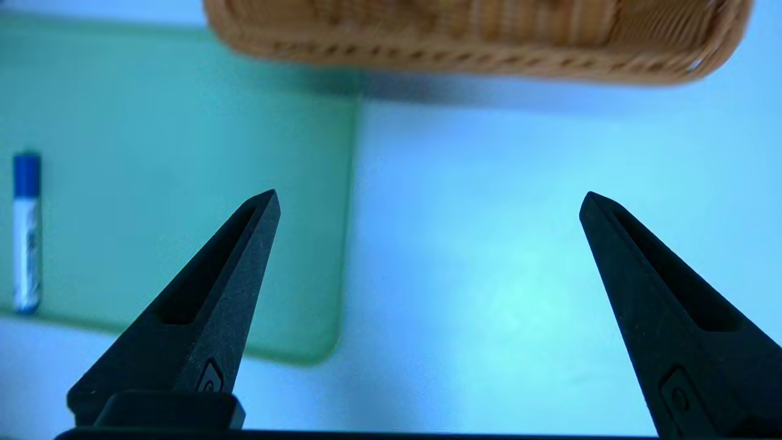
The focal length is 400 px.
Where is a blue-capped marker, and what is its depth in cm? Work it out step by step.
Location: (25, 161)
Endpoints: (26, 153), (27, 313)
Apparent size = sqrt((27 - 26)^2 + (313 - 153)^2) = 160 px
Actual size ≈ 14.5 cm
Distance from the camera = focal length * actual size / apparent size = 400 * 14.5 / 160 = 36.2 cm
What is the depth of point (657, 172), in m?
0.296
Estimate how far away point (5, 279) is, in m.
0.371
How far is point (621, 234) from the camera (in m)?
0.097
